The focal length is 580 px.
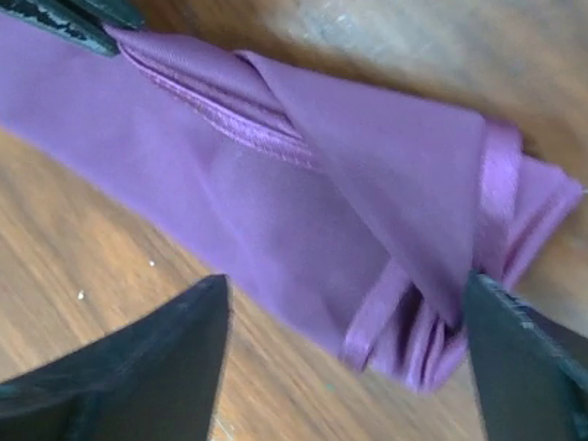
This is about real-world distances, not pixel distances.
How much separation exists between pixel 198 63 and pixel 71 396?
0.103 metres

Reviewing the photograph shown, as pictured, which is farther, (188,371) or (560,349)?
(188,371)

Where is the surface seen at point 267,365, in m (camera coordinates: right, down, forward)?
(-0.010, 0.055, 0.219)

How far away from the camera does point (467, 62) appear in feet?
0.498

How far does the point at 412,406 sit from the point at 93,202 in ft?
0.475

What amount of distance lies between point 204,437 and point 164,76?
0.307 feet

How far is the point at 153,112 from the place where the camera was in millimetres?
189

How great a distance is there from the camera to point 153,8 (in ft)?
0.637

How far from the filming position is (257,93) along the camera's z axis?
15.5 cm

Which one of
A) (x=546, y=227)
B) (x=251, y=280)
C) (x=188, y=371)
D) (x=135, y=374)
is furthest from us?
(x=251, y=280)

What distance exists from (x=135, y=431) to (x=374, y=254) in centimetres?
9.5

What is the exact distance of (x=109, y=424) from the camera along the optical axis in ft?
0.256

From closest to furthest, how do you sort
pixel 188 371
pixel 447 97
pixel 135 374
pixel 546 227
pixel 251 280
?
pixel 135 374
pixel 188 371
pixel 546 227
pixel 447 97
pixel 251 280

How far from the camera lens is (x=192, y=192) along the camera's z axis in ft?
0.634

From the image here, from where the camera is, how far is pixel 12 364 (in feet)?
0.977

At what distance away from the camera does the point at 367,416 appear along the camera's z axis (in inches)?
8.07

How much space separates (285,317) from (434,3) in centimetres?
10.6

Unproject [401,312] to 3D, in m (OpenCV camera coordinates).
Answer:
(0.031, 0.026, 0.163)

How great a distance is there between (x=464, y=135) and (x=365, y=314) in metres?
0.061

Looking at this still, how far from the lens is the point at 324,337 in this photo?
0.183 meters

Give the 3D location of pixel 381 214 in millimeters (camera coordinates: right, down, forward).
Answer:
(23, -2, 151)

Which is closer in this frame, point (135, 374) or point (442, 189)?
point (135, 374)

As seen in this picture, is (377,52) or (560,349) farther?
(377,52)
